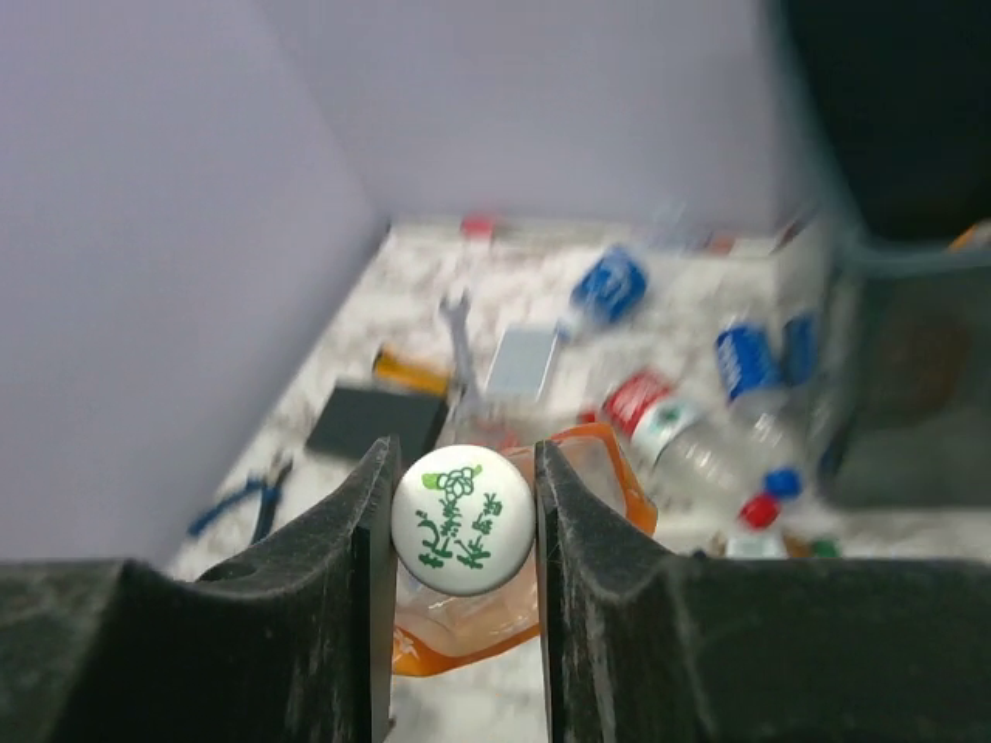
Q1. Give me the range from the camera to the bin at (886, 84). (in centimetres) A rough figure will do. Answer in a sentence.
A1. Relative to the camera, the bin at (886, 84) sits at a depth of 48 cm.

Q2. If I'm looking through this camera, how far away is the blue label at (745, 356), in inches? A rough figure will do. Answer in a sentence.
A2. The blue label at (745, 356) has a depth from the camera of 23 in.

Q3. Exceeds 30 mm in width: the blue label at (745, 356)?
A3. yep

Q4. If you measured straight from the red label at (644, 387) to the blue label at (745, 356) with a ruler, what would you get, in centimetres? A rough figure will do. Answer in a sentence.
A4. The straight-line distance between the red label at (644, 387) and the blue label at (745, 356) is 10 cm.

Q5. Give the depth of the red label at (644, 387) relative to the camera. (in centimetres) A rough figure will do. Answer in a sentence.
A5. Measured from the camera, the red label at (644, 387) is 60 cm away.

